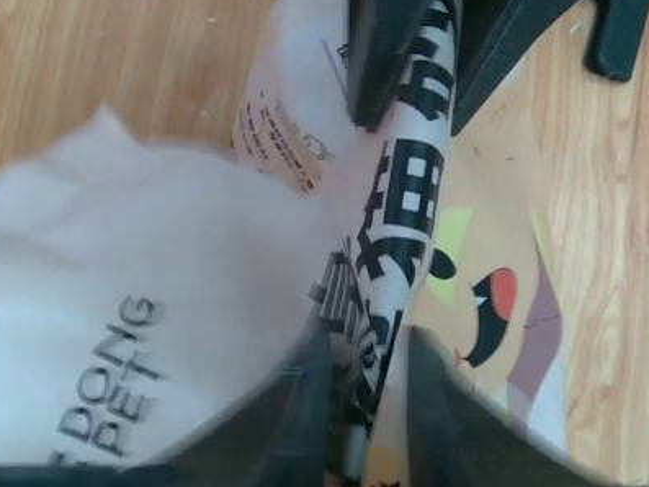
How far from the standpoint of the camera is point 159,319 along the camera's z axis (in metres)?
0.15

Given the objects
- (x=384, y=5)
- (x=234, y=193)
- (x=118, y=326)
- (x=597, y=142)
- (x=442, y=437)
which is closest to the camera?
(x=442, y=437)

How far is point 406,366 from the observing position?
0.13 meters

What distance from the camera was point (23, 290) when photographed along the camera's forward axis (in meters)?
0.15

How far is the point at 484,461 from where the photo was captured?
84mm

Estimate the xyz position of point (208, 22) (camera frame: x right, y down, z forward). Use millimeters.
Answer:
(-51, -99, 321)

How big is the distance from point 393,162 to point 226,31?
209mm

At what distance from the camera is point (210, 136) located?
0.31 m

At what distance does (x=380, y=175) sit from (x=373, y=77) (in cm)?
1.9

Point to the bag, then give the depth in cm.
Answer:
[77, 350], 14.3 cm

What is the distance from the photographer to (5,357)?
0.14 metres

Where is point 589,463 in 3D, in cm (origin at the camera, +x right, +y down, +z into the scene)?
(10.7, 8.9, 27.7)

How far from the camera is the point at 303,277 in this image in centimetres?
16.0

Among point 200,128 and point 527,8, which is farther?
point 200,128

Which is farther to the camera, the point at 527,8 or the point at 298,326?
the point at 298,326

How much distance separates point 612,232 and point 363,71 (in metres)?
0.20

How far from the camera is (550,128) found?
0.999ft

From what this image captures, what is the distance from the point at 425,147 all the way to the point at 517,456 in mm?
66
